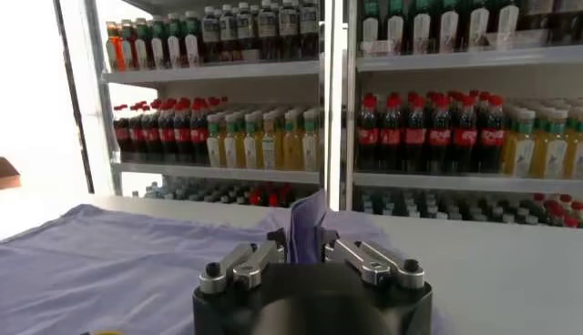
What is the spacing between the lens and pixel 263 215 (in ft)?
1.59

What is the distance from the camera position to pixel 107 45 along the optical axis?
3.876 ft

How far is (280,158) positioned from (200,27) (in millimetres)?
552

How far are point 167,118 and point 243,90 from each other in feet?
1.24

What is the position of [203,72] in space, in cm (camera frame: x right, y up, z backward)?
(-31.9, 34.5, -105.4)

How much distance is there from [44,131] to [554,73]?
3.00 meters

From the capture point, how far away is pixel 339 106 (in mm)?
849

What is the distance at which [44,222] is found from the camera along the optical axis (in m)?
0.48

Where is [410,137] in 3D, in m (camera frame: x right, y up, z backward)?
(0.355, 0.102, -0.925)

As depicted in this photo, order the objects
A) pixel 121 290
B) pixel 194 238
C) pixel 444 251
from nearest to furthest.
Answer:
pixel 121 290
pixel 444 251
pixel 194 238

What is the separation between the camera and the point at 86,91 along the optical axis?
2.00m

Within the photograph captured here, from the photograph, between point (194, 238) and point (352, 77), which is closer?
point (194, 238)

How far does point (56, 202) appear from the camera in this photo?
580 millimetres

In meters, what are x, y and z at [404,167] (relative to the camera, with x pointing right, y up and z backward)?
(0.351, 0.013, -0.962)

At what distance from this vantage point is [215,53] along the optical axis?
1089mm

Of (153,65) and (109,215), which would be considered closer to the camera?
(109,215)

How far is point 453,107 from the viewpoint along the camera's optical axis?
89.7 centimetres

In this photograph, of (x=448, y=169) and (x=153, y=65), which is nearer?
(x=448, y=169)

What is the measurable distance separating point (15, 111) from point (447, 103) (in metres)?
2.89

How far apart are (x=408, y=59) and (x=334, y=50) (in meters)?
0.24

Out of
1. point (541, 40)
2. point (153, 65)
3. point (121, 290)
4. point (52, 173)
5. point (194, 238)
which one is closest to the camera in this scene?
point (121, 290)

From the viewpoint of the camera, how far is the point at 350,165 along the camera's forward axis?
0.95m

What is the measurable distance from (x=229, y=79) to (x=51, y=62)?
5.040 ft
